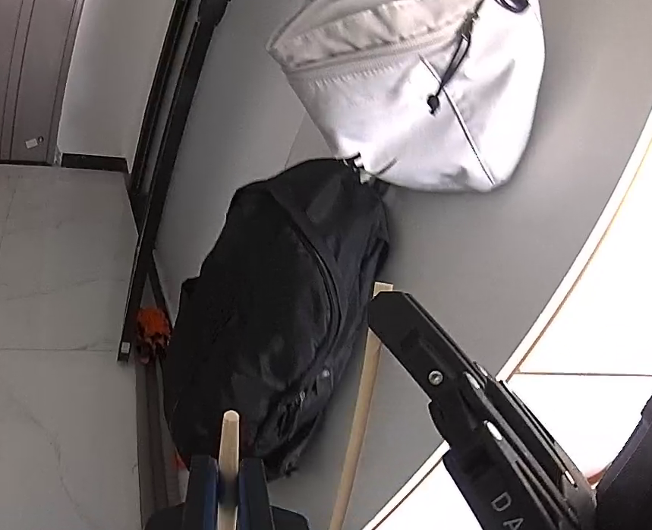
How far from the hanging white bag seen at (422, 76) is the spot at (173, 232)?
115.0 centimeters

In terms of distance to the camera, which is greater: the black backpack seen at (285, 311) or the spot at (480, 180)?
the black backpack seen at (285, 311)

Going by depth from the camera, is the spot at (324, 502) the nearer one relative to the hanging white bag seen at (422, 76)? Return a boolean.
false

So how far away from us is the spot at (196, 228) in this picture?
118.4 centimeters

